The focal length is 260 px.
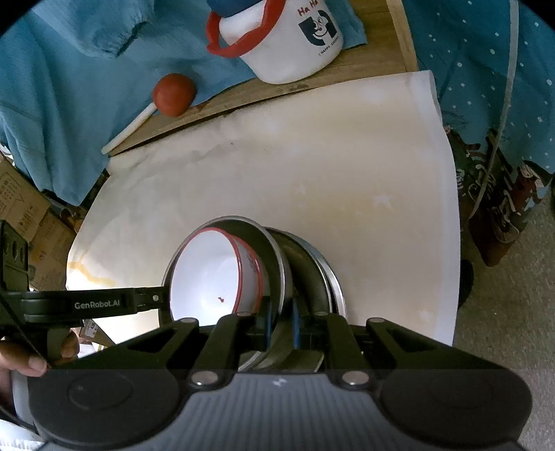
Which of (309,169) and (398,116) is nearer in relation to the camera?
(398,116)

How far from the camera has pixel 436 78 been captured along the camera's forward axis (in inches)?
9.46

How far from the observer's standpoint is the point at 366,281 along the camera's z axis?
18.2 cm

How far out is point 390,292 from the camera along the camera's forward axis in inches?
6.66

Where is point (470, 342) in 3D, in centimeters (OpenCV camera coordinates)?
(60.4, 31.8, 60.3)

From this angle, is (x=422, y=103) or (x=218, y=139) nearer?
(x=422, y=103)

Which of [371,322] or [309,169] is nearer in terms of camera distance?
[371,322]

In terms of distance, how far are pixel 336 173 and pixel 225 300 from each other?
153 millimetres

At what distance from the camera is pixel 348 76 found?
0.633 ft

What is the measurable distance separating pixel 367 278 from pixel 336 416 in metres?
0.151

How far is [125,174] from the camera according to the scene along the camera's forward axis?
51.5 centimetres

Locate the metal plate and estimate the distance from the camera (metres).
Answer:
(278, 264), 0.145 metres

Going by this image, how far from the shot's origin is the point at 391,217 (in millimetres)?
191

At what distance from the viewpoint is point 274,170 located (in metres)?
0.275

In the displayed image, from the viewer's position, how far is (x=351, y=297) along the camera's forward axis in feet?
0.602

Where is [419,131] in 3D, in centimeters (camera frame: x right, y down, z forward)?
(10.9, -8.8, 16.8)

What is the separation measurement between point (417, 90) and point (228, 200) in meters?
0.230

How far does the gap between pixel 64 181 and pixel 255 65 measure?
535mm
